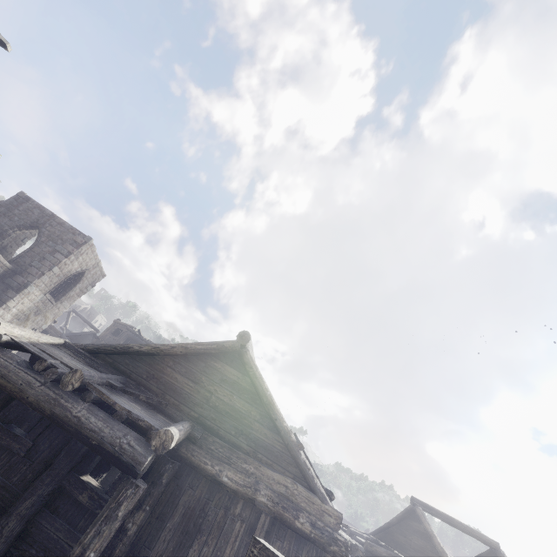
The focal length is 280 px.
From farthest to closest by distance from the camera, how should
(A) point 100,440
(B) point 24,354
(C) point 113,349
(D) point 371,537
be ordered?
(B) point 24,354 → (D) point 371,537 → (C) point 113,349 → (A) point 100,440

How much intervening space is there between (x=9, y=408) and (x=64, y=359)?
2078 mm

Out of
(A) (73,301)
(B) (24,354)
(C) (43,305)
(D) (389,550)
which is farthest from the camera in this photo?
(B) (24,354)

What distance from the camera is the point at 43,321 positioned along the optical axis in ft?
69.5

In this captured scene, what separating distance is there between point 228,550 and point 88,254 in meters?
21.3

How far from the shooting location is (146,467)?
536 centimetres

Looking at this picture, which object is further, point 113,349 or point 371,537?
point 371,537

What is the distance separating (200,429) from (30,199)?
22.3 metres

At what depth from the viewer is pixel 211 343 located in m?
8.51

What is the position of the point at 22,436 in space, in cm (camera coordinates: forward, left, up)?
(665, 612, -377)

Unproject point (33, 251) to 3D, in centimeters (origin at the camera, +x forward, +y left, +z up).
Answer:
(1859, 1636, 183)

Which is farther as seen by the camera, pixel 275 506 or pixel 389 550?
pixel 389 550

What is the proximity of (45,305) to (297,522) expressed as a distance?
22441 millimetres

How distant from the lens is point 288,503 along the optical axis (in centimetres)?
689

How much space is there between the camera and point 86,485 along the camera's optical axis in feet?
20.9

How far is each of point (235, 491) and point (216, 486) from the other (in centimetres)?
50

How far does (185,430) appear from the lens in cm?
661

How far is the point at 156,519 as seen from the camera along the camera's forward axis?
6359 millimetres

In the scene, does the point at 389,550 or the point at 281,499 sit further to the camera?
the point at 389,550

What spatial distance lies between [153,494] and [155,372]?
9.61 ft

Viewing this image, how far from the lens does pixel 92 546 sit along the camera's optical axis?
4.41 m

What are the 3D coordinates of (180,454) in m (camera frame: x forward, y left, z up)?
(7.09, 2.49, -4.48)

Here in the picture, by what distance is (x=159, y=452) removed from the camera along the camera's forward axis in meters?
5.27
